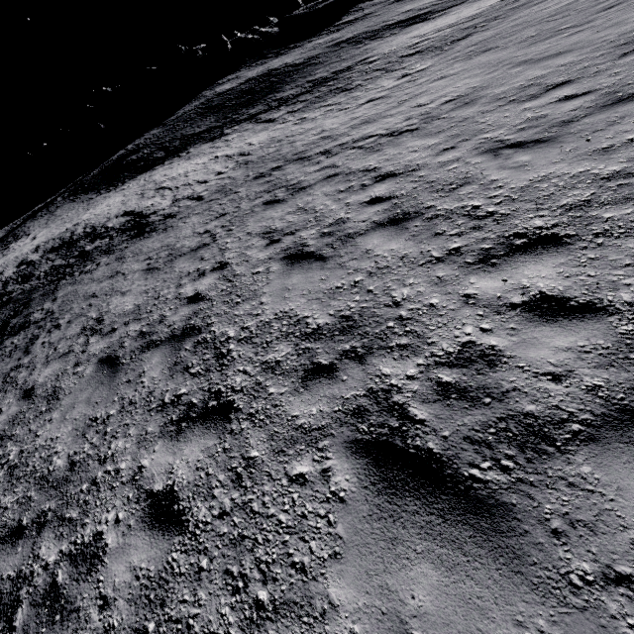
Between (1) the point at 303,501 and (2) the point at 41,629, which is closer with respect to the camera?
(1) the point at 303,501

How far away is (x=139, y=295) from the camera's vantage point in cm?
800

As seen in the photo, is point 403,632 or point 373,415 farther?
point 373,415

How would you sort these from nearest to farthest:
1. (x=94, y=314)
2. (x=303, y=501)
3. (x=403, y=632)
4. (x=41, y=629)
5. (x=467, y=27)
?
1. (x=403, y=632)
2. (x=303, y=501)
3. (x=41, y=629)
4. (x=94, y=314)
5. (x=467, y=27)

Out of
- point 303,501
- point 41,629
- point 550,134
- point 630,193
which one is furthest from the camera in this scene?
point 550,134

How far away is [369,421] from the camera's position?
9.28 ft

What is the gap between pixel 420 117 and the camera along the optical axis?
932cm

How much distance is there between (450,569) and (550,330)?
2017 mm

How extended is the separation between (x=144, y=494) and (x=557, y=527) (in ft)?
11.8

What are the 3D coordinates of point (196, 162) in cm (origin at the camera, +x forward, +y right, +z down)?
(2183, -829, -1061)

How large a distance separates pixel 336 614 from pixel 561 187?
5.11 m

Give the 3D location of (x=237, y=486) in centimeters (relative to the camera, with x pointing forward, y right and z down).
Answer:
(292, -73, 156)

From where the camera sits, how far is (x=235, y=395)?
12.5 feet

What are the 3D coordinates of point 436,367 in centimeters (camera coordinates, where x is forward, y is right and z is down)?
(294, 111, 46)

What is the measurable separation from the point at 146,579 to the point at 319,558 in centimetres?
160

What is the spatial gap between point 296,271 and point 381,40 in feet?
122

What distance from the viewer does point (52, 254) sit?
750 inches

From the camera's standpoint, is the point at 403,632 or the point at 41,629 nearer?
the point at 403,632

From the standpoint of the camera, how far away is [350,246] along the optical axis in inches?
208

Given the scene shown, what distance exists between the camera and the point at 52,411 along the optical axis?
5.55 metres

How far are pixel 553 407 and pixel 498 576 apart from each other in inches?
46.0

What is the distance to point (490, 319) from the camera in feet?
10.0

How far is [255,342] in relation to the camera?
443 centimetres
